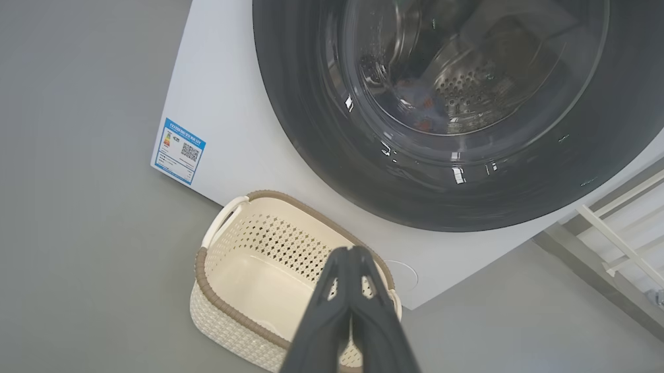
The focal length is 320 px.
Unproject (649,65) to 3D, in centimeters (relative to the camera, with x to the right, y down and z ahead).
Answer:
(33.2, -12.8, 30.4)

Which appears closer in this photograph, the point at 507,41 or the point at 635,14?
the point at 635,14

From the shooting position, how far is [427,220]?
0.467 meters

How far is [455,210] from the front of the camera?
448mm

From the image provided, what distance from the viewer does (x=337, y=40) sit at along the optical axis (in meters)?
0.407

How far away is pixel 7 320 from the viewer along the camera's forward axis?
1.207 feet

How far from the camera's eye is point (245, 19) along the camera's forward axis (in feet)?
1.332

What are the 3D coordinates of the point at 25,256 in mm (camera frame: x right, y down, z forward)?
(-388, 89, 418)

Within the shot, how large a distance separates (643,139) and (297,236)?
503 mm

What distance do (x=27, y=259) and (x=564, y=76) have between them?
70.6cm

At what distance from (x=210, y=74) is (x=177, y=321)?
34.7cm

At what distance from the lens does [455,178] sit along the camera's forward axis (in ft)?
1.469

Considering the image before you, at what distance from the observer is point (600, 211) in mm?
1305

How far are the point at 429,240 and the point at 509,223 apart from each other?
0.467 ft

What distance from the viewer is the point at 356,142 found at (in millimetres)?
441

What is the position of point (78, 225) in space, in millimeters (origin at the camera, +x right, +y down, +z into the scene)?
(-363, 56, 479)

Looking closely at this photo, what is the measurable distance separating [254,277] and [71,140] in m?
0.382

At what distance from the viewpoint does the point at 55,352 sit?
371 millimetres

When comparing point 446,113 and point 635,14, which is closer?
point 635,14

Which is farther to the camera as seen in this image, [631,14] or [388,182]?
[388,182]

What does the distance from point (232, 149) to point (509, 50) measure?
16.45 inches

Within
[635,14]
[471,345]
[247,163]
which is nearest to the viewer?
[635,14]

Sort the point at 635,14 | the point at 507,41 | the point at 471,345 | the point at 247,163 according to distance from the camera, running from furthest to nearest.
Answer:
the point at 471,345 → the point at 247,163 → the point at 507,41 → the point at 635,14
